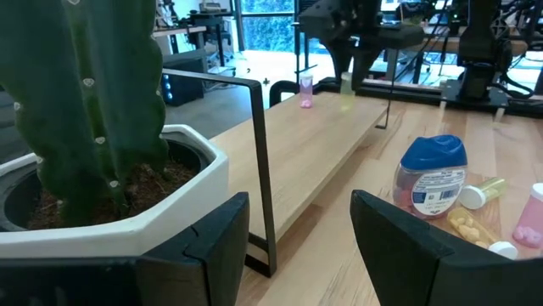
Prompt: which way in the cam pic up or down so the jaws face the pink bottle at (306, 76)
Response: up

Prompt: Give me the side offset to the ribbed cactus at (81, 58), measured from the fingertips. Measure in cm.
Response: 8.9 cm to the left

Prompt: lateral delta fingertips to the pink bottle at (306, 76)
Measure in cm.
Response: 4.9 cm to the right

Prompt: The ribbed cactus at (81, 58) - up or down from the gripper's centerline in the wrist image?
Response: up

